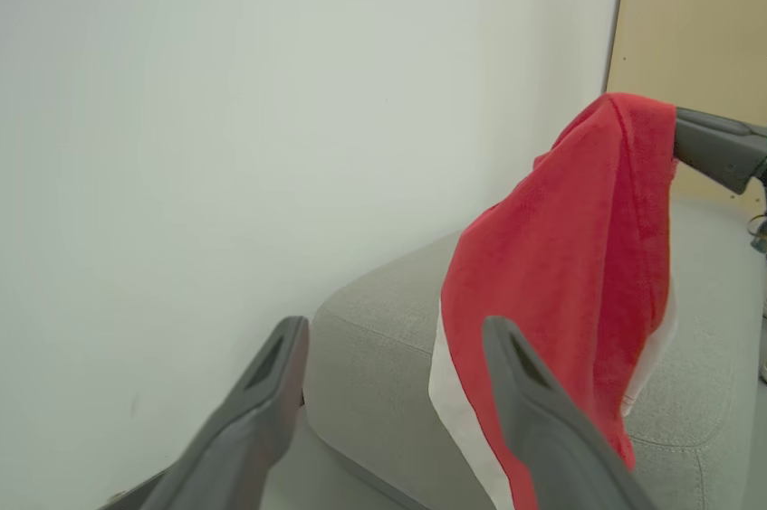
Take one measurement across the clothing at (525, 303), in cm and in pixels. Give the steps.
Actual size ≈ 14.6 cm
Edge pixels: (445, 278), (663, 346)
Size in pixels = sqrt((663 - 445)^2 + (346 - 278)^2) = 228 px
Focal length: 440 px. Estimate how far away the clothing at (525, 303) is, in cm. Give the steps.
Depth = focal length * actual size / size in pixels = 440 * 14.6 / 228 = 28.2 cm
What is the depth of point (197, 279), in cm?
72.6
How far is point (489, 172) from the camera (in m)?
1.35
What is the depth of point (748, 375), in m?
0.54
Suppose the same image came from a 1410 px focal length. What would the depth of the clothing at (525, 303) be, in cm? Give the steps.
Depth = focal length * actual size / size in pixels = 1410 * 14.6 / 228 = 90.3 cm
